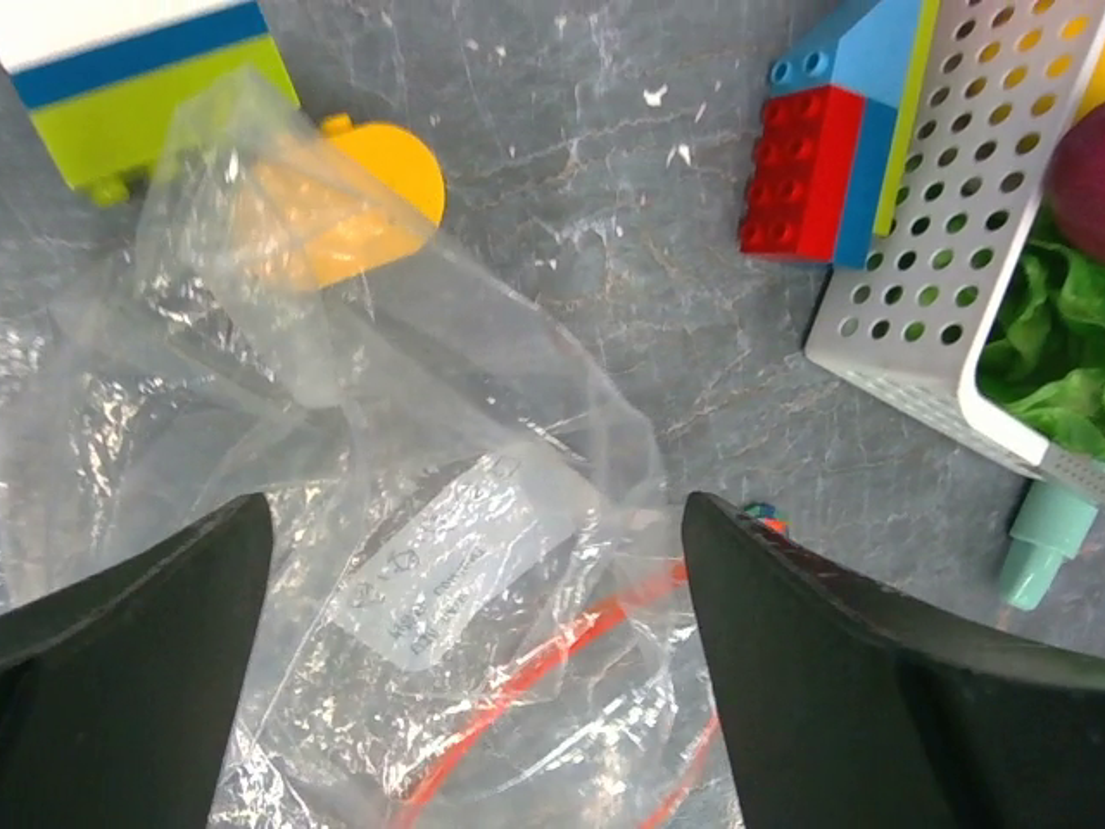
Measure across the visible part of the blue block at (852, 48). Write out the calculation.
Physical size ≈ 4.3 cm
Opposite edges: (795, 43), (910, 54)
Apparent size = sqrt((910 - 795)^2 + (54 - 43)^2) = 116 px
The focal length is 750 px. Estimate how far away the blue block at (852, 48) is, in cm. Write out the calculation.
Depth = focal length * physical size / apparent size = 750 * 4.3 / 116 = 27.8 cm
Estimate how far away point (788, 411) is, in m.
0.34
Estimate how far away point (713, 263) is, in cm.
30.9
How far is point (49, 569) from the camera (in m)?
0.23
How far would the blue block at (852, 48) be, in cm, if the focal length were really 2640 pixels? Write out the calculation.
Depth = focal length * physical size / apparent size = 2640 * 4.3 / 116 = 97.9 cm
